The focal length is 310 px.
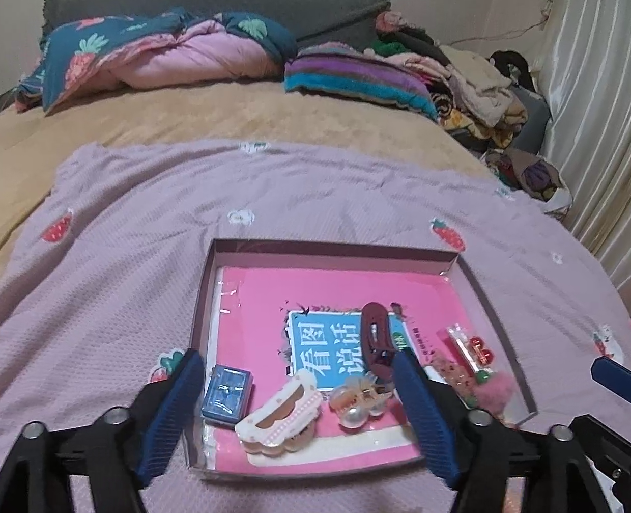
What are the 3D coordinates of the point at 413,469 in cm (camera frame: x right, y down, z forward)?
(8.3, 17.0, 20.3)

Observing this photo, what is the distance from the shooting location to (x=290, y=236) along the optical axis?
1.251 ft

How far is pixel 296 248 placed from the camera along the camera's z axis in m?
0.340

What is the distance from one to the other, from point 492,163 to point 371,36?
1070 millimetres

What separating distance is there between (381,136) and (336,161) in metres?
0.292

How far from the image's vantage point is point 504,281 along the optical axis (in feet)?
1.324

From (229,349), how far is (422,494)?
210mm

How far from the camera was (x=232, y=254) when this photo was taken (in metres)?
0.327

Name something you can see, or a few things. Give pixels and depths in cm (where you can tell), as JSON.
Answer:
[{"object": "pink pom", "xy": [493, 392], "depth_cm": 21.7}, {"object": "pearl clip", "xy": [356, 402], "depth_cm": 22.0}, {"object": "small blue box", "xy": [227, 396], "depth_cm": 20.6}, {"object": "dark red clip", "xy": [376, 344]}, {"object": "shallow tray", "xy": [333, 249], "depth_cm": 34.9}]

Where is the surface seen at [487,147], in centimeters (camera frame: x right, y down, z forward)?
(101.9, -65.2, 157.3)

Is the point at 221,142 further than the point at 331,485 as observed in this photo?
Yes

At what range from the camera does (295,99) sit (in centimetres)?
92.8

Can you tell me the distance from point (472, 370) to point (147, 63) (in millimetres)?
1195

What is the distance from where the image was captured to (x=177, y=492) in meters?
0.160

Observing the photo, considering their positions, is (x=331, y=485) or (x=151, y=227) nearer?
(x=331, y=485)

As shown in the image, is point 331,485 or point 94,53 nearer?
point 331,485

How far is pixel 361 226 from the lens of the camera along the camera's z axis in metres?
0.429

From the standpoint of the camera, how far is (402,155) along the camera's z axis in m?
0.706
